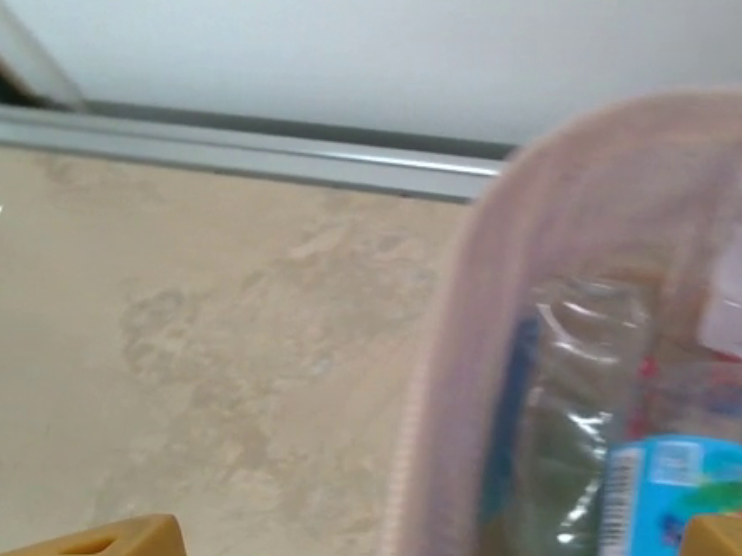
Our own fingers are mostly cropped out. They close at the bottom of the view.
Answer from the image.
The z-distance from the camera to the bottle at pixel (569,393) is 25 centimeters.
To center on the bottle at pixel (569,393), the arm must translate right.
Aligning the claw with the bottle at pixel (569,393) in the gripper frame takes 5 centimeters right and 7 centimeters down.
